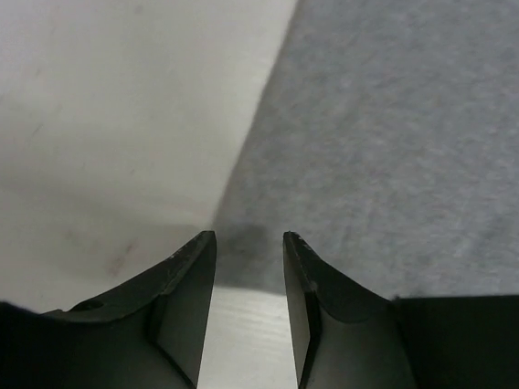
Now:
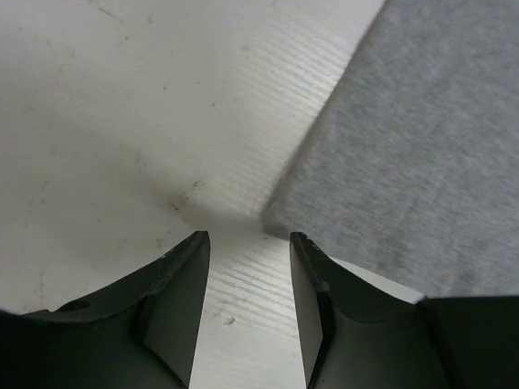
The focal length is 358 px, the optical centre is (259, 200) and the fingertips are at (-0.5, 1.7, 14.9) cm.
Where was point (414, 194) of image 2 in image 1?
[345, 223]
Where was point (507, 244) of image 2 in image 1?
[452, 255]
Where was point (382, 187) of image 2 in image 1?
[314, 219]
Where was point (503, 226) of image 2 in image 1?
[444, 238]
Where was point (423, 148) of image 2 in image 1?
[345, 178]
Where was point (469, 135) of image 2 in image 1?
[388, 159]
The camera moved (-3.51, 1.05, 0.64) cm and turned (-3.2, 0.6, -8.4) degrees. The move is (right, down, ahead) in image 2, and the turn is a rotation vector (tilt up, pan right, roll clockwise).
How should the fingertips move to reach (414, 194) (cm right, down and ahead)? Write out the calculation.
Same point in image 1: (345, 223)
Lens distortion: small
With the camera's turn undone = (345, 223) rotated by (3.2, -0.6, 8.4) degrees = (338, 215)
Shift in x = 338 − 414 = -76 px
Pixels from centre = 338 − 259 = 79 px
Depth = (focal length × move right − pixels from centre × move ahead) ÷ shift = (358 × (-3.51) − 79 × 0.64) ÷ (-76) = (-1256.58 − 50.56) ÷ (-76) = -1307.14 ÷ (-76) = 17.2 cm
Right of the camera = (x − centre x) × depth ÷ focal length = (414 − 259) × 17.2 ÷ 358 = 7.4 cm
Down from the camera = (y − centre y) × depth ÷ focal length = (194 − 200) × 17.2 ÷ 358 = -0.3 cm
From the fingertips = (right, down, depth) − fingertips = (7.4, -0.3, 17.2) − (-0.5, 1.7, 14.9) = (7.9, -2.0, 2.3) cm
Between the fingers? no
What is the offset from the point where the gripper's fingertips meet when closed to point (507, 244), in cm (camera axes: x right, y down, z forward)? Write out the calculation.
Same point in image 1: (452, 255)
Lens distortion: small
With the camera's turn undone = (452, 255) rotated by (3.2, -0.6, 8.4) degrees = (437, 261)
Shift in x = 437 − 507 = -70 px
Pixels from centre = 437 − 259 = 178 px
Depth = (focal length × move right − pixels from centre × move ahead) ÷ shift = (358 × (-3.51) − 178 × 0.64) ÷ (-70) = (-1256.58 − 113.92) ÷ (-70) = -1370.5 ÷ (-70) = 19.6 cm
Right of the camera ≈ 13.8 cm
Down from the camera ≈ 2.4 cm
From the fingertips = (right, down, depth) − fingertips = (13.8, 2.4, 19.6) − (-0.5, 1.7, 14.9) = (14.3, 0.7, 4.7) cm
Between the fingers? no
